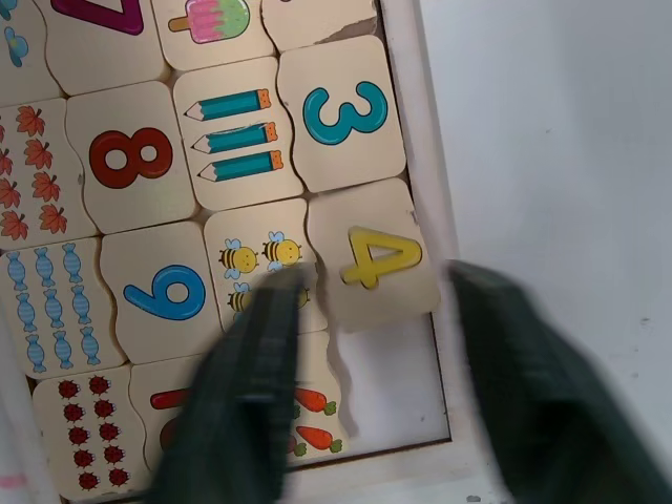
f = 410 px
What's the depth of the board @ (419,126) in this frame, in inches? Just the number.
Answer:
4.1
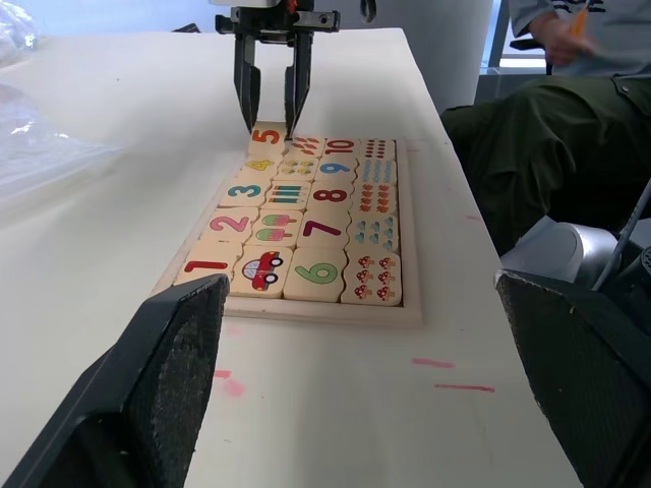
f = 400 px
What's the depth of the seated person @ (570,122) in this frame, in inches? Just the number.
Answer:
28.0
